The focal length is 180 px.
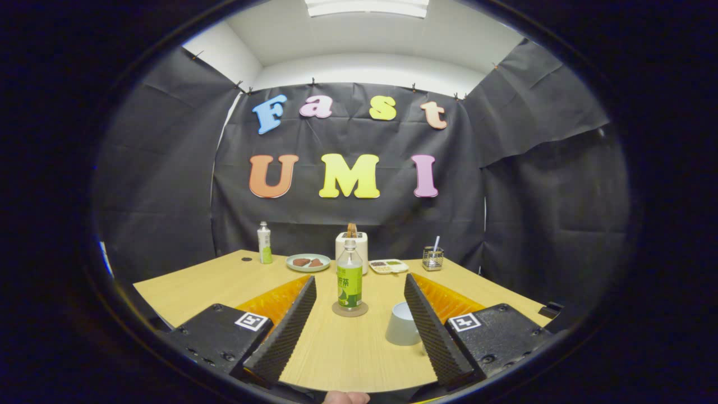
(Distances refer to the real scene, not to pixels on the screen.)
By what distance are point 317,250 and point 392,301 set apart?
0.642 m

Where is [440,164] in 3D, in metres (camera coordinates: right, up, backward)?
(0.497, 0.305, -1.078)

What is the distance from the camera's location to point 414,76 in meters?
1.121

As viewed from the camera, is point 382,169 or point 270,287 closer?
point 270,287

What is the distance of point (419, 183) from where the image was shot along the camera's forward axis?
1.073 meters

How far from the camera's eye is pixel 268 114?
0.980m

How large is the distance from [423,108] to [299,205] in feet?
3.782

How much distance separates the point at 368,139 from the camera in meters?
1.062

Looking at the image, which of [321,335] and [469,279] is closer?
[321,335]

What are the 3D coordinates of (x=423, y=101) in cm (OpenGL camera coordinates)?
(45.3, 91.0, -109.8)

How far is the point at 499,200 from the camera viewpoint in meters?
0.908

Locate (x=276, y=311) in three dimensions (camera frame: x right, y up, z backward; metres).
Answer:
(-0.052, -0.072, -0.080)

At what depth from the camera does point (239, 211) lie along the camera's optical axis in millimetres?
904

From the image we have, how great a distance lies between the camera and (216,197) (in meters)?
0.858

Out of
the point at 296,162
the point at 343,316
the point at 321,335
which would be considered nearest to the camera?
the point at 321,335

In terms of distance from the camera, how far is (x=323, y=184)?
1026 millimetres

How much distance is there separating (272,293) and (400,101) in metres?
1.404

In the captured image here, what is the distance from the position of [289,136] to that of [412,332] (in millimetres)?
1228

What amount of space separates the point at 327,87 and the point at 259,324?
1.470 m

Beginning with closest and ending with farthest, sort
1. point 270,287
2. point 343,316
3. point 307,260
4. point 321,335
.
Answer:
1. point 321,335
2. point 343,316
3. point 270,287
4. point 307,260

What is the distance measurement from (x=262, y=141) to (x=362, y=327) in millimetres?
1237

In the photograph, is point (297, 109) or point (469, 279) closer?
point (469, 279)

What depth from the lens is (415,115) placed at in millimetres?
1087
